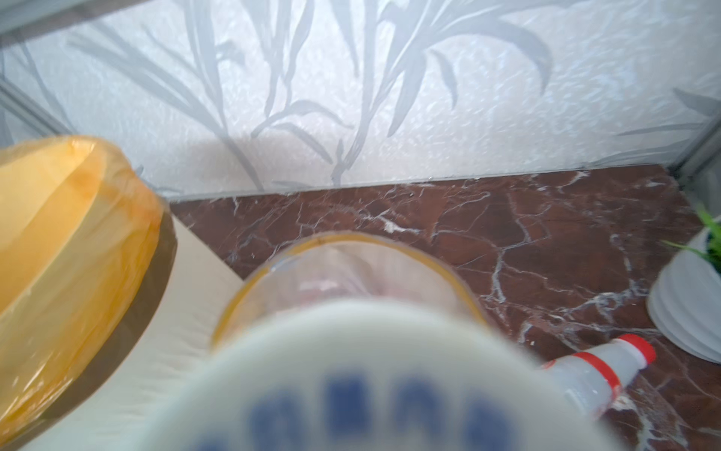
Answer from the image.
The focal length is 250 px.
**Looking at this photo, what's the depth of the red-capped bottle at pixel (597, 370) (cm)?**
About 25.9cm from the camera.

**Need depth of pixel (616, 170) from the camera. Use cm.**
About 42.6cm.

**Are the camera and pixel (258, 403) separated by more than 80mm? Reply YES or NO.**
YES

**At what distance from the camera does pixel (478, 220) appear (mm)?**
I'd estimate 435mm.

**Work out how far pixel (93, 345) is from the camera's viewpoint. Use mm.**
It's 174mm away.

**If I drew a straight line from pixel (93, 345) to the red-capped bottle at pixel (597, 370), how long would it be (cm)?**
It's about 44.2cm.

